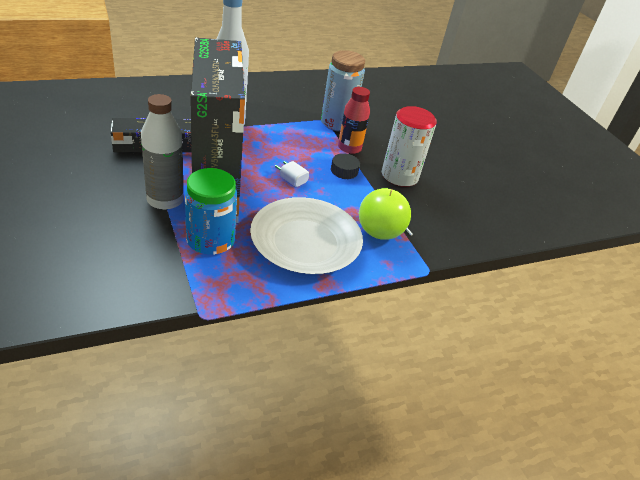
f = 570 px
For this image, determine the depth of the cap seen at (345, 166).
95.4 centimeters
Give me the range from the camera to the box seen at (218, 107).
70.7 centimeters
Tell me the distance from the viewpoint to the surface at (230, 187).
73.2 centimeters
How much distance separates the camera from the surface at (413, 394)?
167.6 centimeters
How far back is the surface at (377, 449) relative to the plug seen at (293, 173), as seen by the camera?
61.8 centimeters
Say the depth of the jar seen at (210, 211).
72.7 centimeters
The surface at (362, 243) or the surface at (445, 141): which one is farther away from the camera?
The surface at (445, 141)
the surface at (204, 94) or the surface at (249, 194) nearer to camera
The surface at (204, 94)
